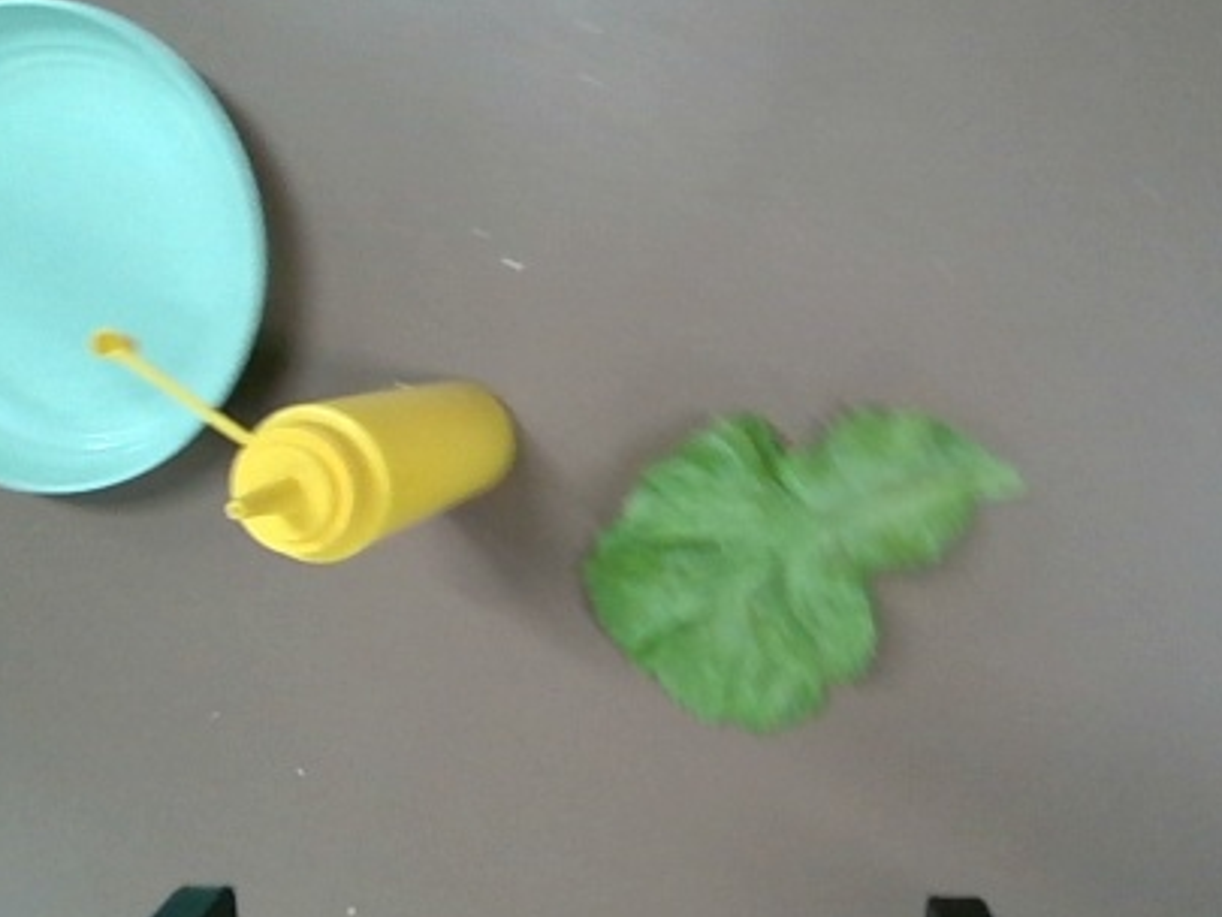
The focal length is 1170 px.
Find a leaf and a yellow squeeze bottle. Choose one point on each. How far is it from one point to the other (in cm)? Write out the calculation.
Leaf: pixel (743, 550), depth ≈ 45.6 cm
Yellow squeeze bottle: pixel (330, 475), depth ≈ 33.3 cm
Gap in the image plane ≈ 12.9 cm
Depth gap = 45.6 - 33.3 = 12.3 cm
Straight-line distance = sqrt(gap in the image plane^2 + depth gap^2) = sqrt(12.9^2 + 12.3^2) = 17.8 cm
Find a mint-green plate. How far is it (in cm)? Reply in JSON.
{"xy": [34, 182], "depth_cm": 49.0}
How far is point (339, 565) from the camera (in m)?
0.499
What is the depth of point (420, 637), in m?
0.498
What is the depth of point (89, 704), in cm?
52.9
